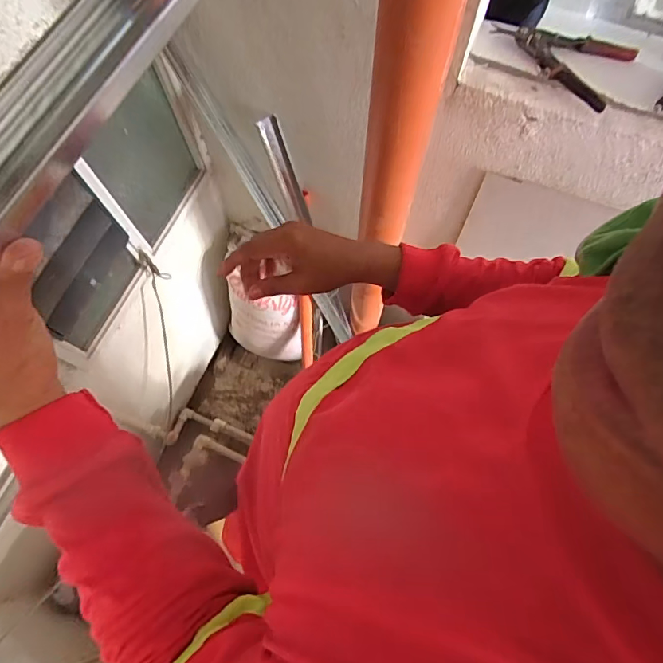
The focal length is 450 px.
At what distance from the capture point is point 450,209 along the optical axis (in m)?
1.03

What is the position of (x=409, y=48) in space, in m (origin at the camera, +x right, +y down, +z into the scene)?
(0.097, -0.349, 0.552)

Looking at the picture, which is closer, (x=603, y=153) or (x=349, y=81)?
(x=603, y=153)

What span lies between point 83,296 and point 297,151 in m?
0.59

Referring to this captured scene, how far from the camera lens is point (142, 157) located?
1084 mm

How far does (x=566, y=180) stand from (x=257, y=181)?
2.354 ft

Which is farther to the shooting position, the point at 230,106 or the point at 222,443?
the point at 222,443

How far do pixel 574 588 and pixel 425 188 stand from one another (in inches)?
38.11

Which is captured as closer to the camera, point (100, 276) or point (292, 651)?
point (292, 651)

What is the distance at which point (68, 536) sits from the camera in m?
0.27

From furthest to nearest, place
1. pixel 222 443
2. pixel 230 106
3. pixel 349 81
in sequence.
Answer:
pixel 222 443 → pixel 230 106 → pixel 349 81

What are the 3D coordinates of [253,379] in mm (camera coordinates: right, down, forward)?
(-342, 212, 1968)

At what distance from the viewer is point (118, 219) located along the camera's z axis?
1005 mm

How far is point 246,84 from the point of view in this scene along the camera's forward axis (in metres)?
0.93

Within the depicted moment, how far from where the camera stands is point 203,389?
1.93m

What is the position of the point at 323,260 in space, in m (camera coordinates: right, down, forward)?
(-0.009, -0.073, 0.455)

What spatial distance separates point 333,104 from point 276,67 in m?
0.13

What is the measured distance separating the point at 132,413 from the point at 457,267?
5.319 feet

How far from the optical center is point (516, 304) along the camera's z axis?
0.30 meters

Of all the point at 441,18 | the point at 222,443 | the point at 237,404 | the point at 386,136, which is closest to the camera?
the point at 441,18

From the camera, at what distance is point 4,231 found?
0.23 metres

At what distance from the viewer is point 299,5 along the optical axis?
0.75 m

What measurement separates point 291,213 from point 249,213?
27.8 cm
